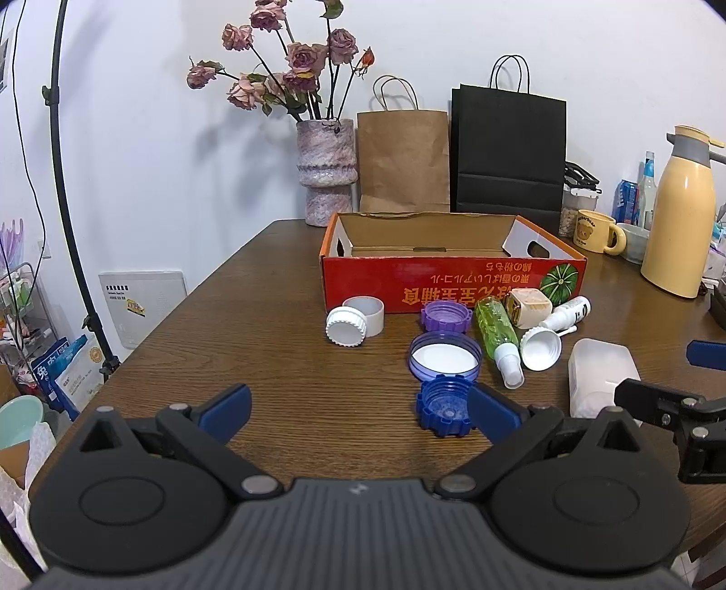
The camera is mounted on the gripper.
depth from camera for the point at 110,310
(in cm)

107.0 cm

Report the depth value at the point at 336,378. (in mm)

297 mm

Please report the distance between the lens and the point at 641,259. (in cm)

54.5 cm

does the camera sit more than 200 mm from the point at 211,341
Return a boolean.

true

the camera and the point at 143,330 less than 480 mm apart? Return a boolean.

false

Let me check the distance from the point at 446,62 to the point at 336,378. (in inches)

30.2 in

